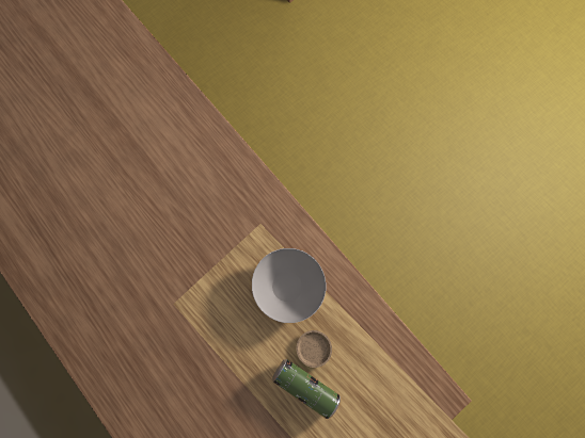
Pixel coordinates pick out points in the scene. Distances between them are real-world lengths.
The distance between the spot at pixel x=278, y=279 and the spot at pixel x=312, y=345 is 16 cm.
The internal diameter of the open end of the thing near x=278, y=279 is 15 cm.
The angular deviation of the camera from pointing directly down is 14°.
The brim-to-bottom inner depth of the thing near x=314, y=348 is 1 cm.
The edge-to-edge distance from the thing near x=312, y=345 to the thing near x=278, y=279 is 4 cm.
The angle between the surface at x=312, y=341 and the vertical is 89°.
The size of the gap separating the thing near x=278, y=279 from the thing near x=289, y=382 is 7 cm.
